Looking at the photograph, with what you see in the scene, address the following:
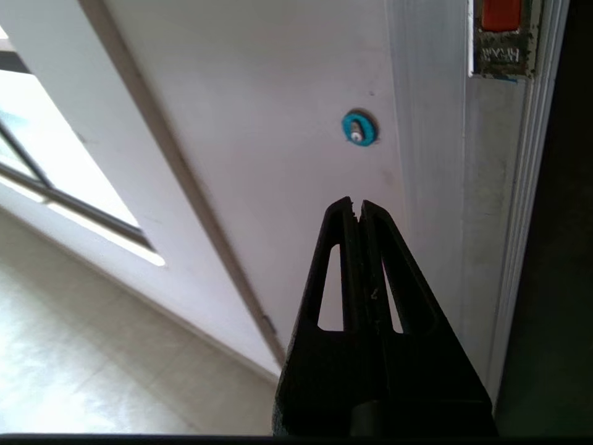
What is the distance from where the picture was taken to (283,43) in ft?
1.635

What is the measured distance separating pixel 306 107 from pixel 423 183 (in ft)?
0.632

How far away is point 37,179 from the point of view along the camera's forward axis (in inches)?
73.47

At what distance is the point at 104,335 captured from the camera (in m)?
2.004

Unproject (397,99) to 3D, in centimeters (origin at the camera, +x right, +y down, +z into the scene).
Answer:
(11.1, -13.5, 42.9)

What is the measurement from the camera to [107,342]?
1.969 meters

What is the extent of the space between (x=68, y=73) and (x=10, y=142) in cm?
110.3

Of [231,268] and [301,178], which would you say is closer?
[301,178]

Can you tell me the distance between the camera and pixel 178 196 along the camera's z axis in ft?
3.046

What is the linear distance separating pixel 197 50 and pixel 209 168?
26.0 cm

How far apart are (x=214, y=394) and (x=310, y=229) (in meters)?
1.168

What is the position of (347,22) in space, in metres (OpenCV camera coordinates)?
(0.056, -0.217, 0.426)

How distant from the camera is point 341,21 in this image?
0.428 m

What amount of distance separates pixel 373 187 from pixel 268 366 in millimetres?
1048

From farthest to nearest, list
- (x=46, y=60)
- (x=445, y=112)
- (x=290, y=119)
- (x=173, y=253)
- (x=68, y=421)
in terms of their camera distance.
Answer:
(x=68, y=421) > (x=173, y=253) > (x=46, y=60) > (x=290, y=119) > (x=445, y=112)

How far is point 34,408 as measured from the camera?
1.779 m

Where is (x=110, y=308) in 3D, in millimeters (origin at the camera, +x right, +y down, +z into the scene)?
(-956, 441, 2119)

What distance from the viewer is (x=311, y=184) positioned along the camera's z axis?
649 mm

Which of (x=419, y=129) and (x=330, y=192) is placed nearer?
(x=419, y=129)

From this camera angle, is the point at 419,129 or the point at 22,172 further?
the point at 22,172

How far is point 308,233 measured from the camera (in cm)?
74.6

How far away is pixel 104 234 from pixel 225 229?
32.83 inches

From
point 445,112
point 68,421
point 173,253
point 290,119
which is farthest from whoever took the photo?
point 68,421
